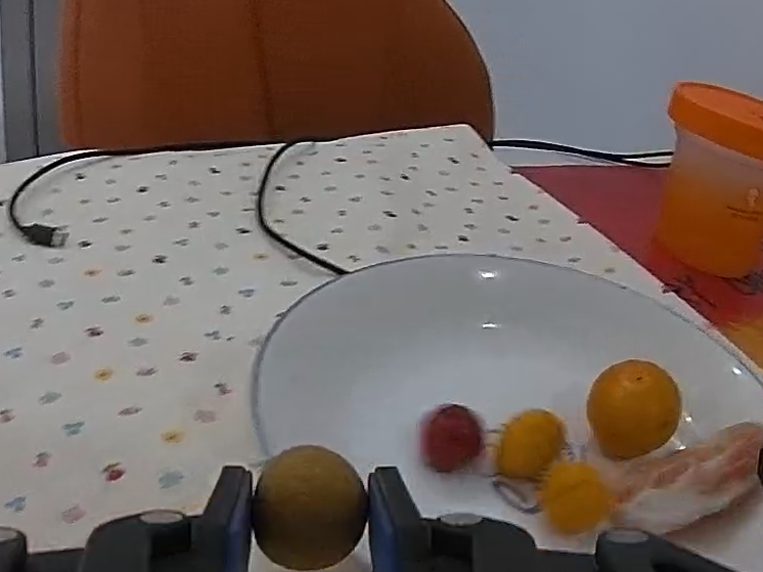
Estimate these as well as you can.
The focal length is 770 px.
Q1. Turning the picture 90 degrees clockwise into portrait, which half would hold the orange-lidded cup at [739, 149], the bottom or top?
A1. bottom

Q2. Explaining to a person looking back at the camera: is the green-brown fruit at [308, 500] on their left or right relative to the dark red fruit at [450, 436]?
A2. right

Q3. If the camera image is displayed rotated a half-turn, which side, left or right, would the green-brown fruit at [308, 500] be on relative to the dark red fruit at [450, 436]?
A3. right

